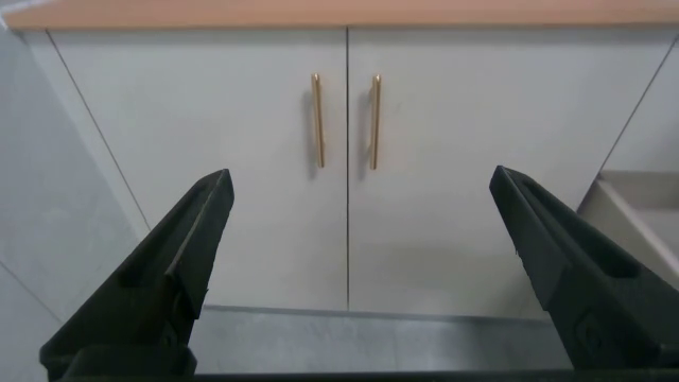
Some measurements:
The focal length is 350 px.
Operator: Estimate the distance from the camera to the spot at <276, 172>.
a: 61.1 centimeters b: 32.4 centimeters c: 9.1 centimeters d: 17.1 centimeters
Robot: a
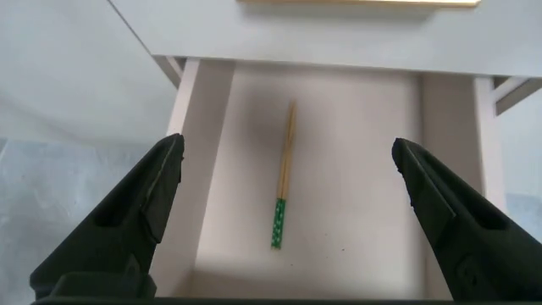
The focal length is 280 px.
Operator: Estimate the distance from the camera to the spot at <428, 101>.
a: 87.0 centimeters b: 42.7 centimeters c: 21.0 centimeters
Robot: b
